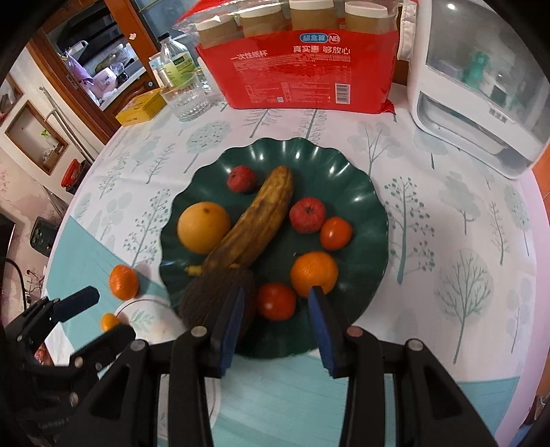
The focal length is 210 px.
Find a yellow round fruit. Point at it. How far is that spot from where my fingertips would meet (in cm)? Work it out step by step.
Where the fingertips would meet: pixel (277, 294), depth: about 12.9 cm
Yellow round fruit: pixel (204, 227), depth: about 18.7 cm
Forward = object depth - fingertip depth = 18.7 - 12.9 = 5.8 cm
Right of the fingertips: about -6.8 cm
Down from the fingertips: about -4.5 cm
Distance = sqrt(forward^2 + right^2 + down^2) = sqrt(5.8^2 + (-6.8)^2 + (-4.5)^2) = 10.0 cm
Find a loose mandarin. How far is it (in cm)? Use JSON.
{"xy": [124, 280], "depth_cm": 20.5}
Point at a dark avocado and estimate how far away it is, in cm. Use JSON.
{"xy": [206, 292], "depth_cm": 14.7}
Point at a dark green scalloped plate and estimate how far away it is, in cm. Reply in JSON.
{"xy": [337, 165], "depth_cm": 21.5}
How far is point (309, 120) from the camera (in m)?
0.286
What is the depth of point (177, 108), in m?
0.338
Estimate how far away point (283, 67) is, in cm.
22.4
